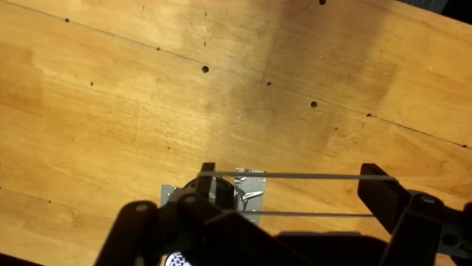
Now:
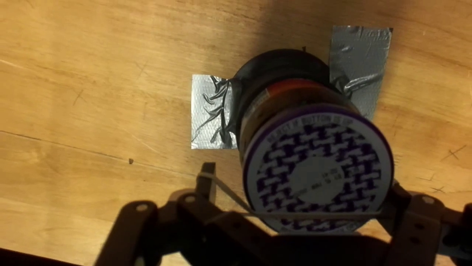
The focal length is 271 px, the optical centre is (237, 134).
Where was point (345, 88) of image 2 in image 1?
[243, 197]
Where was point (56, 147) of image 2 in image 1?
[83, 213]
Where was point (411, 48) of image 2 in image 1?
[277, 181]
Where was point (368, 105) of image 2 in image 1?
[257, 206]
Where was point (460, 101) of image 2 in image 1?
[306, 208]
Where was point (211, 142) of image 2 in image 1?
hidden
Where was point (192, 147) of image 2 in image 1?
hidden
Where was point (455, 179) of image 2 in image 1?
hidden
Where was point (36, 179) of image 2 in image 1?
[69, 229]
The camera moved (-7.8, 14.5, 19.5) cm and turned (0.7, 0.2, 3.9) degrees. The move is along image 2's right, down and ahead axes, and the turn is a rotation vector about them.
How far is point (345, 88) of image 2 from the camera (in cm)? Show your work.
In image 1: (243, 197)
Lens distortion: small
Corrected for the turn = (243, 197) rotated by (-0.7, -0.2, -3.9) degrees = (246, 200)
Shift in y = 200 − 88 = 112 px
Pixels from centre = 200 − 134 = 66 px
Depth = (focal length × move down − pixels from centre × move ahead) ÷ shift = (271 × 14.5 − 66 × 19.5) ÷ 112 = (3929.5 − 1287) ÷ 112 = 2642.5 ÷ 112 = 23.6 cm
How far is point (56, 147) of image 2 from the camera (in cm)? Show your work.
In image 1: (83, 213)
Lens distortion: small
Corrected for the turn = (83, 213) rotated by (-0.7, -0.2, -3.9) degrees = (87, 227)
Shift in y = 227 − 147 = 80 px
Pixels from centre = 227 − 134 = 93 px
Depth = (focal length × move down − pixels from centre × move ahead) ÷ shift = (271 × 14.5 − 93 × 19.5) ÷ 80 = (3929.5 − 1813.5) ÷ 80 = 2116 ÷ 80 = 26.4 cm
